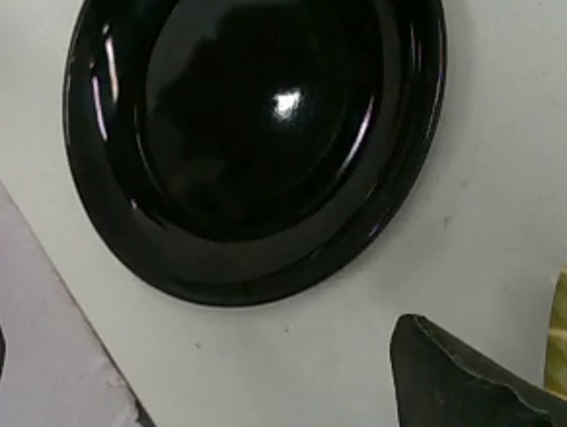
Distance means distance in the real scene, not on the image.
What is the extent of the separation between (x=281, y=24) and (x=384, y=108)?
0.052m

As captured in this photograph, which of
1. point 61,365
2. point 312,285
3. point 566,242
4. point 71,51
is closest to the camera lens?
point 566,242

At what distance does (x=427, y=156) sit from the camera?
23.8cm

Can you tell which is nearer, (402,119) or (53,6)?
(402,119)

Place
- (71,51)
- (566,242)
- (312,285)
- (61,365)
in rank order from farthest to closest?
(61,365) > (71,51) > (312,285) > (566,242)

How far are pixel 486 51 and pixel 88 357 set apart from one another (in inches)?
7.51

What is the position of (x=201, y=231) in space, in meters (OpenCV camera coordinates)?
(-0.029, 0.006, 0.266)

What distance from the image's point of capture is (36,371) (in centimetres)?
32.1

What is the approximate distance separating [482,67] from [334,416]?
118mm

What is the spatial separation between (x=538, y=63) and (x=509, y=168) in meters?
0.031

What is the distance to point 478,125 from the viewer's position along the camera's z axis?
0.231 metres

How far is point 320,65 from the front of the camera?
25.2cm

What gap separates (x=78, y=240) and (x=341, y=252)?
13.0 centimetres

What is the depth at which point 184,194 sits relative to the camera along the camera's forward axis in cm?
27.5

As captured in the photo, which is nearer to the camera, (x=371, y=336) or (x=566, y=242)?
(x=566, y=242)

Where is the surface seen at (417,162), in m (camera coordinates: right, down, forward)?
(0.038, -0.014, 0.222)

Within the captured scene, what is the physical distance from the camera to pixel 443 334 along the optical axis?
0.436 feet

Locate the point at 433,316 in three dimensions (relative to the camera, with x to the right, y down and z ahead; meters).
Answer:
(0.045, 0.032, 0.235)

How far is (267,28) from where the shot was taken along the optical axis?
0.263m

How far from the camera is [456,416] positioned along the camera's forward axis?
0.363ft

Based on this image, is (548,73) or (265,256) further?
(265,256)

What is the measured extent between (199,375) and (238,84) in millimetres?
106

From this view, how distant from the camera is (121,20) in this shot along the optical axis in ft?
0.939
